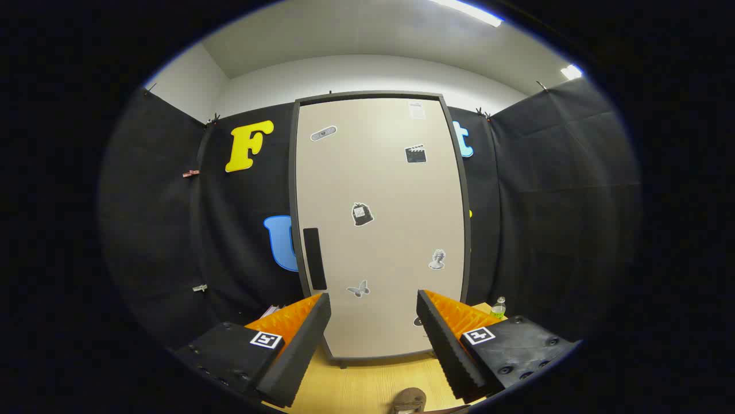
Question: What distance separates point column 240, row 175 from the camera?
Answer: 72.5cm

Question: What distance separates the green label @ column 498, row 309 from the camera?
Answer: 51.4cm

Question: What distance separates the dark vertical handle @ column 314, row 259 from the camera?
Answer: 39.6cm

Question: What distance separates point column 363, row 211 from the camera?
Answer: 39.6cm

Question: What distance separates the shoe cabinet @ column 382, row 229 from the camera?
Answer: 39.8cm

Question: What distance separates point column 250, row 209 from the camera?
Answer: 74.7cm

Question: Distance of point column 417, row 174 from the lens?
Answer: 39.8cm

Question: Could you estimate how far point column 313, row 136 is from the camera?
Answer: 39.1cm

